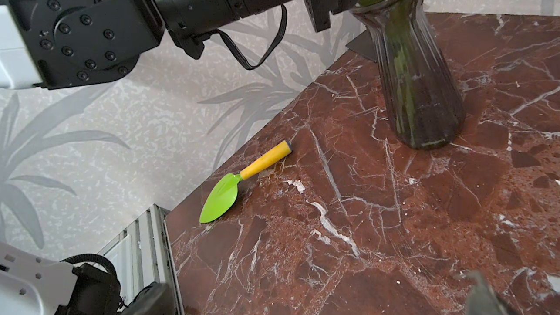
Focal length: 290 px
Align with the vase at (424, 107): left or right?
Right, judging by the image.
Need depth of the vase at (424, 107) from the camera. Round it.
Estimated at 38 cm.
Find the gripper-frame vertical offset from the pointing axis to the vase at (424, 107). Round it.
The gripper should go 6 cm down.
